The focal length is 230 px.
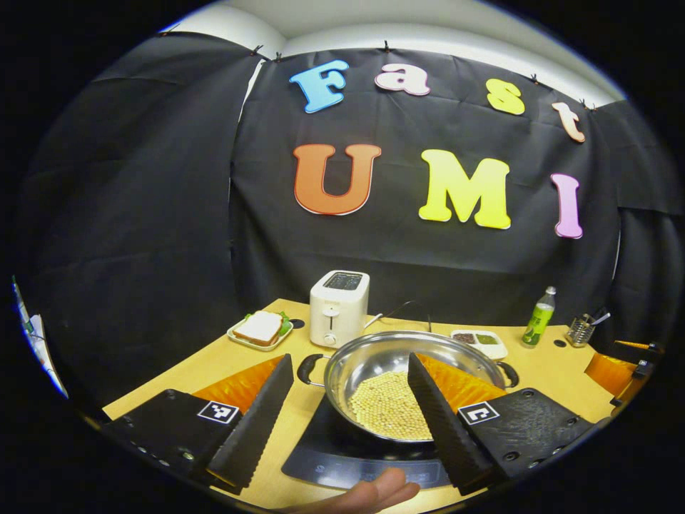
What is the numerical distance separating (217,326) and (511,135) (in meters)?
1.466

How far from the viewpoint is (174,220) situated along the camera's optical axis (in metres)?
0.594

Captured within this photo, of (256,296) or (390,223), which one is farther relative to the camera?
(256,296)

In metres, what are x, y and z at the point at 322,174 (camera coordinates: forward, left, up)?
(0.753, 0.072, 0.328)

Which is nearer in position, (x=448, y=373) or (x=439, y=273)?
(x=448, y=373)

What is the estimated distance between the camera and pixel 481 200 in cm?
68.0

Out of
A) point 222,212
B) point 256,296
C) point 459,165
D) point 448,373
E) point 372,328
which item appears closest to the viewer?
point 448,373

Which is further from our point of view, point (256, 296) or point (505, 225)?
point (256, 296)

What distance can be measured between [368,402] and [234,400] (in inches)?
10.42

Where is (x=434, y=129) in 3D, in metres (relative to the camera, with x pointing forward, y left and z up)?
(0.672, -0.329, 0.540)

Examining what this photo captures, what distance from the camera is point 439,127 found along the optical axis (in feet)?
2.187

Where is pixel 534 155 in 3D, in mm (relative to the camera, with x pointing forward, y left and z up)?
(579, -759, 473)

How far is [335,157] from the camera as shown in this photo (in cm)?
73.7

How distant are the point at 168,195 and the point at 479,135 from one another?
3.694ft

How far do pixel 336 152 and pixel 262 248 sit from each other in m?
0.485

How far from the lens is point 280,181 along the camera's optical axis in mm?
772

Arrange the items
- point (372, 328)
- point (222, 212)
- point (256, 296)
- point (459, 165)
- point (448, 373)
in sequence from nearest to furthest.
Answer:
1. point (448, 373)
2. point (372, 328)
3. point (459, 165)
4. point (222, 212)
5. point (256, 296)

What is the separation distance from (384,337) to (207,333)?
0.722m

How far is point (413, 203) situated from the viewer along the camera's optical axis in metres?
0.734

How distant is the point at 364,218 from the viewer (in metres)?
0.767

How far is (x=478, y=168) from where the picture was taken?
665mm

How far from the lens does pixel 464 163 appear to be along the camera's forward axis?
0.675 m

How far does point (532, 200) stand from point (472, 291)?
0.473 metres
